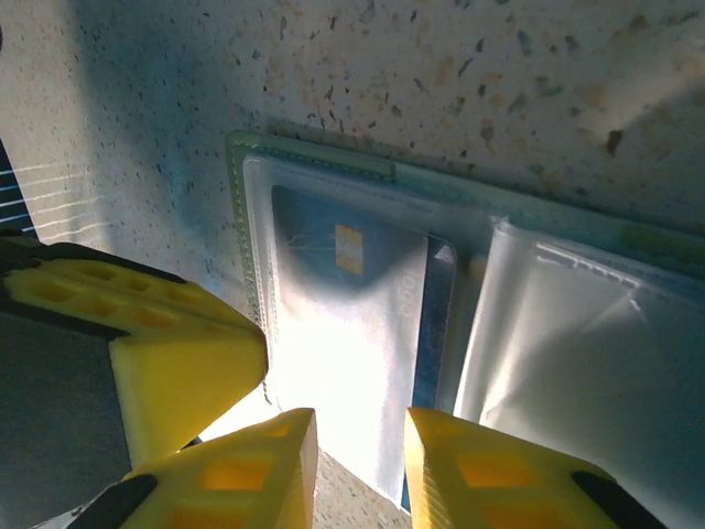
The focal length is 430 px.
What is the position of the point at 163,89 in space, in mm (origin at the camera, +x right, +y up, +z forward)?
(-69, 65, 154)

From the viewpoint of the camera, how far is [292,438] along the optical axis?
75mm

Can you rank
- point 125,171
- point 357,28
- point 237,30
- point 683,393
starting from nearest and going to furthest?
point 683,393, point 357,28, point 237,30, point 125,171

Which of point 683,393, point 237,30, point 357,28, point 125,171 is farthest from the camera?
point 125,171

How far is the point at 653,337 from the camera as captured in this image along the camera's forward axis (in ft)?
0.203

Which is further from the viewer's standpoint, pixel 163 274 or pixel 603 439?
pixel 163 274

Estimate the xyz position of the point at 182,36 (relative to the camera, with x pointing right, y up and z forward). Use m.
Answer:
(-0.053, 0.072, 0.133)

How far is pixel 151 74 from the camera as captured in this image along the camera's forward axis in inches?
6.17

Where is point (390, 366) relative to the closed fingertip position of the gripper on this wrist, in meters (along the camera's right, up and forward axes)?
(0.007, 0.011, 0.011)

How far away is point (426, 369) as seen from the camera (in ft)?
0.314

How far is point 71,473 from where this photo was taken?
9.6 cm

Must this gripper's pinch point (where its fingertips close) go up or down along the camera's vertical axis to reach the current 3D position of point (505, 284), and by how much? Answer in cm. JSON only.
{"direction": "up", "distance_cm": 3.2}

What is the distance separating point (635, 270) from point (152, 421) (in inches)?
3.91

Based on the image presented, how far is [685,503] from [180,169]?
0.173 metres

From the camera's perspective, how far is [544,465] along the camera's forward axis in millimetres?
65

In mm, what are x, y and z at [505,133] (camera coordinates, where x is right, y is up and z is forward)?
(26, 23, 73)

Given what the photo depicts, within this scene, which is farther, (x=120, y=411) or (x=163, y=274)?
(x=163, y=274)

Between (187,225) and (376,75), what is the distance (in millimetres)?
121

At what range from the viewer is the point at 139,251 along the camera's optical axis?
0.243m

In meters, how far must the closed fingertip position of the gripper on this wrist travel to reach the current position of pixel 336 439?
0.048

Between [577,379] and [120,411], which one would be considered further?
[120,411]

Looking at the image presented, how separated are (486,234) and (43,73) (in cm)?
29.2

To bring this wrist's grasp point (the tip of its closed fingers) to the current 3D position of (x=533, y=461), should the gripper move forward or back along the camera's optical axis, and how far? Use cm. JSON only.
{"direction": "back", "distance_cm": 2.7}

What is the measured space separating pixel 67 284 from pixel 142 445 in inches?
1.76

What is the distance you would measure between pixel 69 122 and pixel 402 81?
9.68 inches

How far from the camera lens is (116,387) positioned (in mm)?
93

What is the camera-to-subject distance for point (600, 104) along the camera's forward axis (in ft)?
0.203
